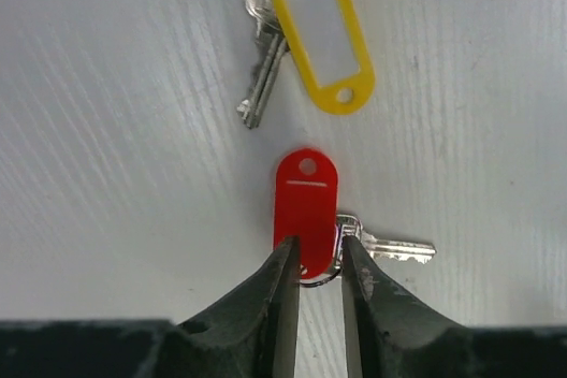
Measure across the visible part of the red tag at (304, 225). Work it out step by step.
Actual size ≈ 4.8 cm
Endpoints: (302, 277), (308, 148)
Size in the image = √((308 - 302)² + (277 - 148)²) = 129 px
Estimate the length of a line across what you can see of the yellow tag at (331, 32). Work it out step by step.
Actual size ≈ 2.2 cm
Endpoints: (289, 46), (357, 24)
Size in the image = √((357 - 289)² + (46 - 24)²) = 71 px
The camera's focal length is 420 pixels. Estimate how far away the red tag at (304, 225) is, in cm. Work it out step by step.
Distance from the camera = focal length · actual size / size in the image = 420 · 4.8 / 129 = 15.6 cm
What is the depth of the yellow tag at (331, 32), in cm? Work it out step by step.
Distance from the camera = focal length · actual size / size in the image = 420 · 2.2 / 71 = 13.0 cm
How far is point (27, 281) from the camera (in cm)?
16.2
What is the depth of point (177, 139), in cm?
14.0
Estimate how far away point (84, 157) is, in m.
0.141
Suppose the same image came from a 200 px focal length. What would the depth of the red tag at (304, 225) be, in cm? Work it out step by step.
Distance from the camera = focal length · actual size / size in the image = 200 · 4.8 / 129 = 7.4 cm
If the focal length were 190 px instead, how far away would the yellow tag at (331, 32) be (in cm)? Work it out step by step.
Distance from the camera = focal length · actual size / size in the image = 190 · 2.2 / 71 = 5.9 cm
